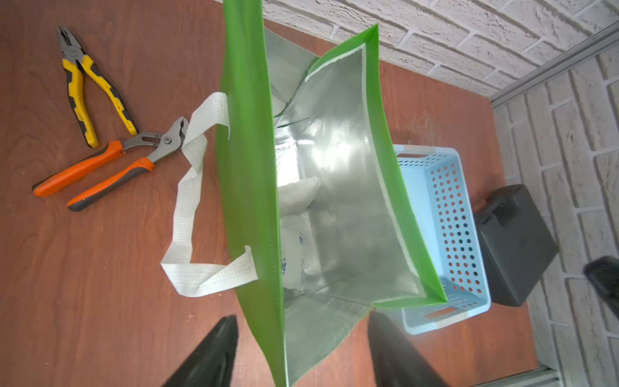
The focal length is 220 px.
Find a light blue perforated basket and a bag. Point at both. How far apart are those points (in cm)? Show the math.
Light blue perforated basket: at (430, 165), depth ≈ 50.8 cm
Bag: at (314, 262), depth ≈ 38.5 cm
Gap across the image ≈ 33.0 cm
Depth gap = 50.8 - 38.5 = 12.3 cm
Straight-line distance = √(gap across the image² + depth gap²) = √(33.0² + 12.3²) = 35.2 cm
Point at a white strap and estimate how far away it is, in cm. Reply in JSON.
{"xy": [196, 280], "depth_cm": 17.3}
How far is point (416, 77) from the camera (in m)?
0.601
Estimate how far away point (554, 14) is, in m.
0.479
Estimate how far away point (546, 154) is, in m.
0.613
